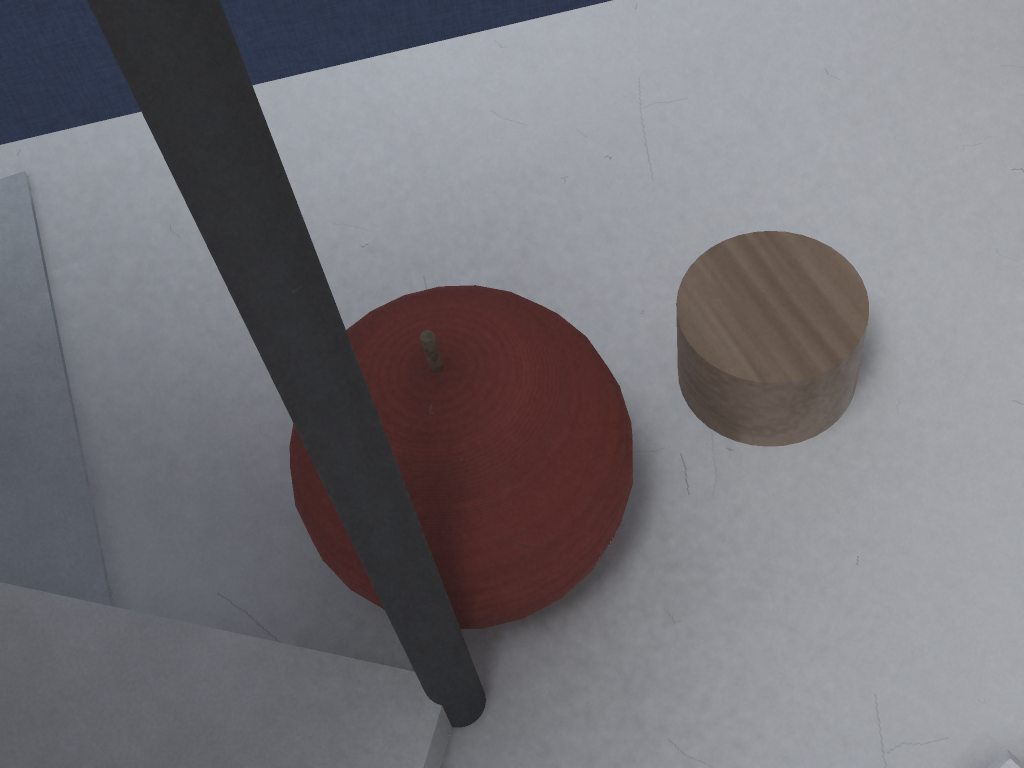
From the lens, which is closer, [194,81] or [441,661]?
[194,81]

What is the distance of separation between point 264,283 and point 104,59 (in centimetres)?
66.2

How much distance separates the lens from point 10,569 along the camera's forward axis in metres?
0.300

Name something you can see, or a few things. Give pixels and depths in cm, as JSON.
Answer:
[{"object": "cylinder", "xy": [770, 337], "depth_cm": 28.1}]

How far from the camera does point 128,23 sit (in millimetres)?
114

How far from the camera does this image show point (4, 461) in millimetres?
316

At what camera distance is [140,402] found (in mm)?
324

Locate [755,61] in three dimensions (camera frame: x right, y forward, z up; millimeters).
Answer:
(68, 364, 90)

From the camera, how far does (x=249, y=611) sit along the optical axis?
0.289 meters

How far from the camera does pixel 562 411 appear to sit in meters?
0.241

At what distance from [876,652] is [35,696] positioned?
0.564ft

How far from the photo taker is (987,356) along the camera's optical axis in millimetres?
303

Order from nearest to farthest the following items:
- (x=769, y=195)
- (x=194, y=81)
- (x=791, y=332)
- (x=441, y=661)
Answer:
(x=194, y=81)
(x=441, y=661)
(x=791, y=332)
(x=769, y=195)

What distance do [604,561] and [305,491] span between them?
0.072 metres

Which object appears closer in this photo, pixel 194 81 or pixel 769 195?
pixel 194 81

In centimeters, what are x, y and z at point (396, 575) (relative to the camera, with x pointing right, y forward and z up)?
(-1.8, 20.7, -3.0)

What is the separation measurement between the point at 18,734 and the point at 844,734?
6.49 inches

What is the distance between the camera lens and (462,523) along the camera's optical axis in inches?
9.23
